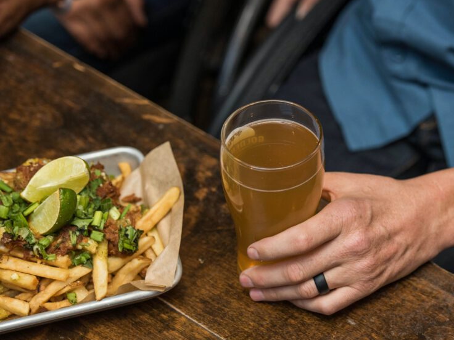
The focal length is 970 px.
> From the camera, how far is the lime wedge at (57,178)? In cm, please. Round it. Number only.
84
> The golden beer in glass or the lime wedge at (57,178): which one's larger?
golden beer in glass
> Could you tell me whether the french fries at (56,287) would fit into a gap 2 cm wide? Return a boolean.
True
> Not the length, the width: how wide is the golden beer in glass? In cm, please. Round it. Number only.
9
